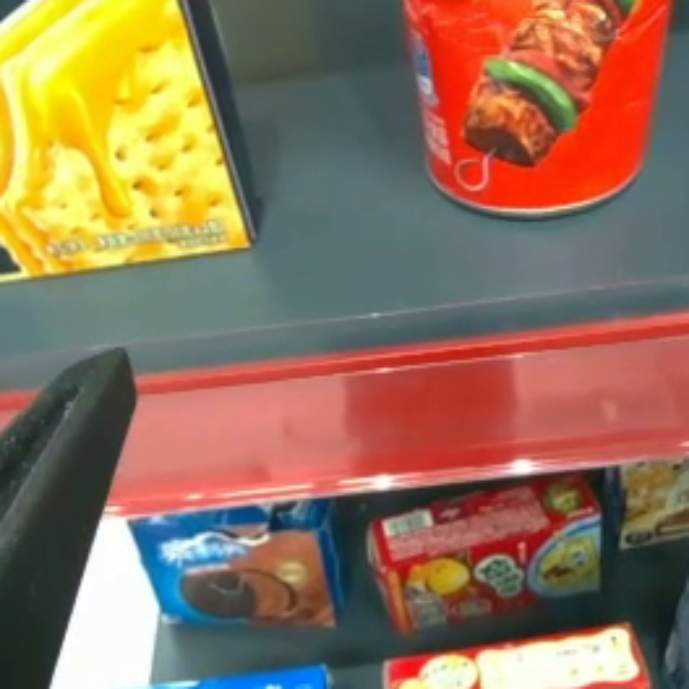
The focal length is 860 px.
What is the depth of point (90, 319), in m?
0.240
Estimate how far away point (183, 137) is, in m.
0.230
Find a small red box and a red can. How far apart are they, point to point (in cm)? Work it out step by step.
Small red box: pixel (491, 551), depth ≈ 53.1 cm
Red can: pixel (538, 30), depth ≈ 20.5 cm
Gap across the image ≈ 17.1 cm
Depth gap = 53.1 − 20.5 = 32.6 cm
Total distance = √(gap across the image² + depth gap²) = √(17.1² + 32.6²) = 36.8 cm
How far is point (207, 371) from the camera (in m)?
0.228
